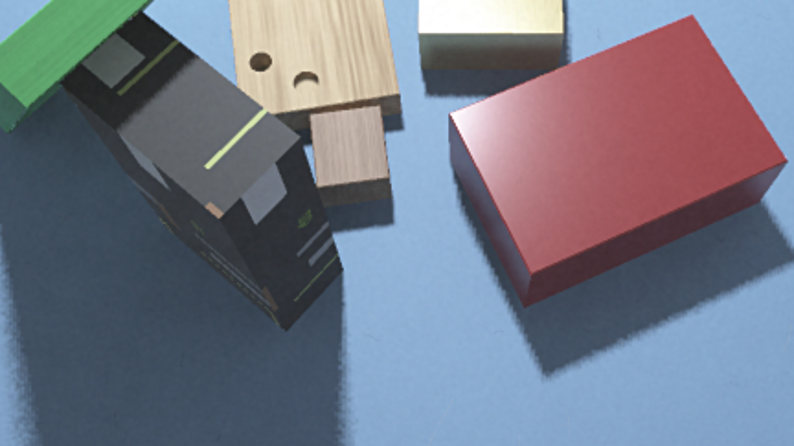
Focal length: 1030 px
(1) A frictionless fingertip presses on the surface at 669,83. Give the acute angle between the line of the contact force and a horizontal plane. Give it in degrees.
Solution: 90 deg.
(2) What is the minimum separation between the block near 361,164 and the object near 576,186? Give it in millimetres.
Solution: 31 millimetres.
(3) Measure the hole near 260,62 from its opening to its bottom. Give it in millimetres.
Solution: 14 millimetres.
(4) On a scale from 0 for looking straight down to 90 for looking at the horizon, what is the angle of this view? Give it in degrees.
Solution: 21 deg.
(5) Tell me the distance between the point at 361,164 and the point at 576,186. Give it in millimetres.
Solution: 107 millimetres.
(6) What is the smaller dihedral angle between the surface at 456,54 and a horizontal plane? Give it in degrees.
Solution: 90 deg.
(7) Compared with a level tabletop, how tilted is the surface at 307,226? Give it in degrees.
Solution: 90 deg.
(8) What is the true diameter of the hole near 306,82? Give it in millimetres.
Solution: 13 millimetres.
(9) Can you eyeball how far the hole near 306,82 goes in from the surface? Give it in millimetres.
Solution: 5 millimetres.
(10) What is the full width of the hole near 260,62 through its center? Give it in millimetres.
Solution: 12 millimetres.
